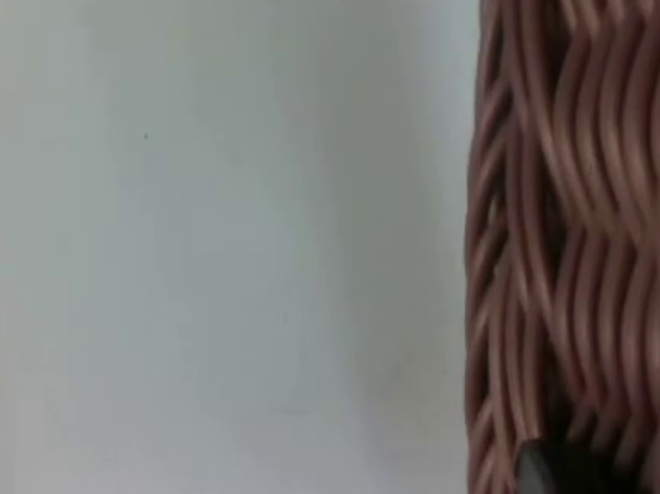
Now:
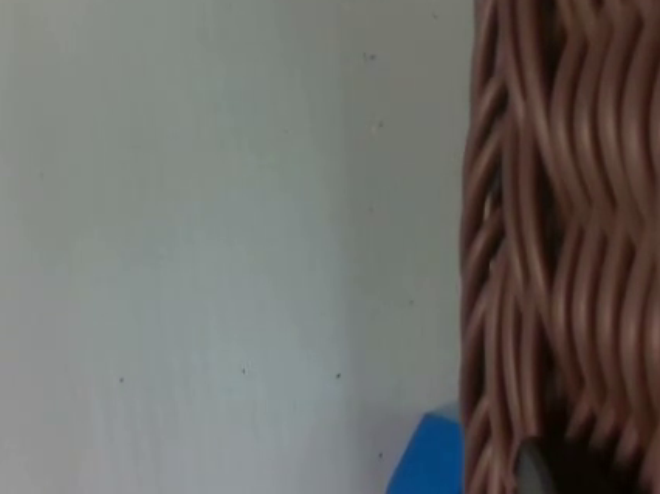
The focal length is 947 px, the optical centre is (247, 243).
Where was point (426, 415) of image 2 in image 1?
out of view
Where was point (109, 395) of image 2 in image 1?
out of view
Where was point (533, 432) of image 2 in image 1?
on the gripper
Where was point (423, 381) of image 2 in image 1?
out of view
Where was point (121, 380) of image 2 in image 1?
out of view
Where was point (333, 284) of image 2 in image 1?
out of view
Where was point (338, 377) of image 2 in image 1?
out of view
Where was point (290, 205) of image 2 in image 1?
out of view
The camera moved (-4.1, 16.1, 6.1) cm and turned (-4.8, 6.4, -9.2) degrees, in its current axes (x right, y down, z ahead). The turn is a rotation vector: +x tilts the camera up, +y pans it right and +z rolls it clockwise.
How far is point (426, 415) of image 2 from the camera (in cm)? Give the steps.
Same point in image 1: out of view, so can't triangulate
Depth by eye ≈ 28.6 cm
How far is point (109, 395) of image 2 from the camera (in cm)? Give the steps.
Same point in image 1: out of view, so can't triangulate
Depth by eye ≈ 24.0 cm
